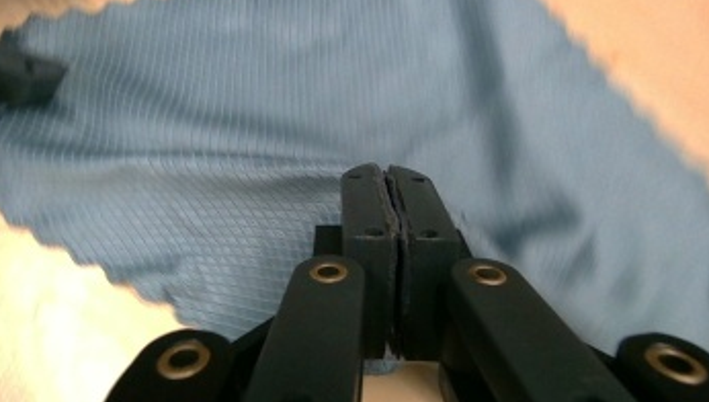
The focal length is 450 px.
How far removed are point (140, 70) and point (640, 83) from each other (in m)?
0.206

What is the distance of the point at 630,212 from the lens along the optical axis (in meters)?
0.169

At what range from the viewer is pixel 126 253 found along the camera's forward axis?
144 mm

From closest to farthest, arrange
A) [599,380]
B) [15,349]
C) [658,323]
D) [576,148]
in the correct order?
1. [599,380]
2. [15,349]
3. [658,323]
4. [576,148]

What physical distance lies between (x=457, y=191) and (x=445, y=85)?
0.046 metres

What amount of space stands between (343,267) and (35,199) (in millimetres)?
128

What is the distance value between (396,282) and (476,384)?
0.023m

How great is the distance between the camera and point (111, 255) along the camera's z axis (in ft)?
0.469

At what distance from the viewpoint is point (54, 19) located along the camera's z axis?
0.171 meters

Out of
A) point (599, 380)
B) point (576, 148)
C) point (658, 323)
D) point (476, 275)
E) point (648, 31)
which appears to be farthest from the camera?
point (648, 31)

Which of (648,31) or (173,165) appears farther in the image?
(648,31)

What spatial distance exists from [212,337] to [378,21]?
0.160 m

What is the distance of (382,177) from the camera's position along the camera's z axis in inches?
4.61

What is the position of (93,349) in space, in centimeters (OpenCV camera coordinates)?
(-7.9, 4.5, 13.4)

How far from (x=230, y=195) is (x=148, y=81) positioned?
0.190ft

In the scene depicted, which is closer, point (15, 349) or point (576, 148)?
point (15, 349)

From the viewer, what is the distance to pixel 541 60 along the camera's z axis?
18.9 centimetres

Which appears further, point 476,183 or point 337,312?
point 476,183

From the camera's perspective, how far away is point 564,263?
0.159m

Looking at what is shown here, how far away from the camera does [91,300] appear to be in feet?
0.453

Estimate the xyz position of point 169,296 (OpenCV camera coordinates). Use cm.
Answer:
(-5.9, 3.0, 14.0)

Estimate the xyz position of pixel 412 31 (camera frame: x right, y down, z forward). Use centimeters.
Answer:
(2.5, -7.2, 18.7)

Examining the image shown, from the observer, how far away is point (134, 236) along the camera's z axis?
14.5cm
